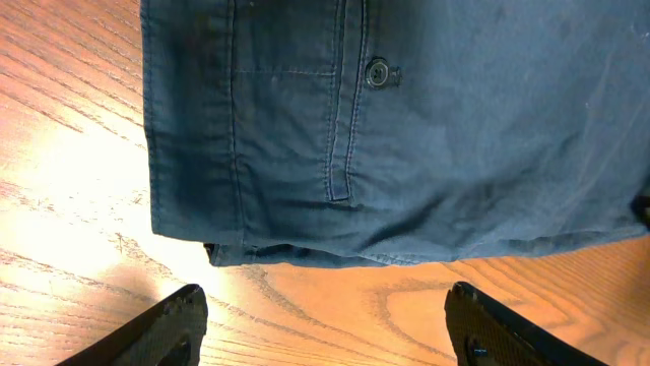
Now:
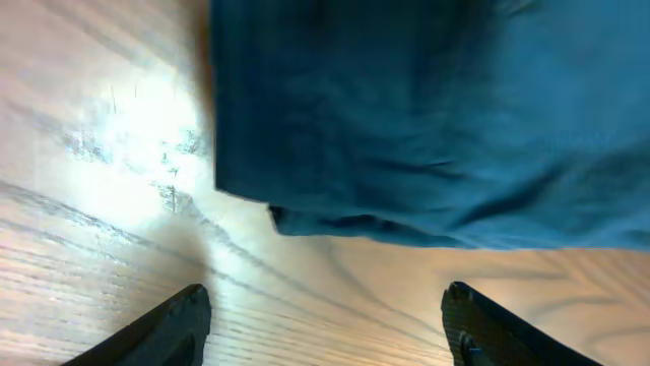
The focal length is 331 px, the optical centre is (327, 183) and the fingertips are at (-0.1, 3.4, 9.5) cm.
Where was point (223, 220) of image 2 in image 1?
[165, 258]
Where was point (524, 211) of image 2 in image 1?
[417, 232]
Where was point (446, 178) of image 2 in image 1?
[347, 210]
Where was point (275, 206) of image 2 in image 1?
[208, 244]
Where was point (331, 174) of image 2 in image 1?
[248, 214]
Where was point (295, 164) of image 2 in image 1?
[216, 208]
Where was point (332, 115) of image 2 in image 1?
[246, 168]
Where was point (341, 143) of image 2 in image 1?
[255, 190]
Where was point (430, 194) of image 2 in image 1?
[334, 224]
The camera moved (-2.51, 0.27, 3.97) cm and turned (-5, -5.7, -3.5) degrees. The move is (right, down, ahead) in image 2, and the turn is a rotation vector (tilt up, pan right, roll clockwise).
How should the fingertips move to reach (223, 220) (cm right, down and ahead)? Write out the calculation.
Match in image 1: (165, 258)
Lens distortion: small, but there's too little parallax to triangulate reliably
Depth ≈ 16.4 cm
Right of the camera = (x − centre x) × depth ÷ focal length = (223 − 327) × 16.4 ÷ 331 = -5.2 cm
Down from the camera = (y − centre y) × depth ÷ focal length = (220 − 183) × 16.4 ÷ 331 = 1.8 cm
From the fingertips = (right, down, depth) − fingertips = (-5.2, 1.8, 16.4) − (-0.1, 3.4, 9.5) = (-5.1, -1.6, 6.9) cm
If I closed now, would that point be between the fingertips? no
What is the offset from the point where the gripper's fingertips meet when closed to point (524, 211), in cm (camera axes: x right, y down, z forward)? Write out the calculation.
Match in image 1: (417, 232)
Lens distortion: small
Without the rotation = (417, 232) rotated by (5, 5.7, 3.5) degrees = (450, 210)
Parallax in x = 450 − 524 = -74 px
Pixels from centre = 450 − 327 = 123 px
Depth = (focal length × move right − pixels from centre × move ahead) ÷ parallax = (331 × (-2.51) − 123 × 3.97) ÷ (-74) = (-830.81 − 488.31) ÷ (-74) = -1319.12 ÷ (-74) = 17.8 cm
Right of the camera = (x − centre x) × depth ÷ focal length = (524 − 327) × 17.8 ÷ 331 = 10.6 cm
Down from the camera = (y − centre y) × depth ÷ focal length = (211 − 183) × 17.8 ÷ 331 = 1.5 cm
From the fingertips = (right, down, depth) − fingertips = (10.6, 1.5, 17.8) − (-0.1, 3.4, 9.5) = (10.7, -1.9, 8.3) cm
If I closed now, would that point be between the fingertips? no
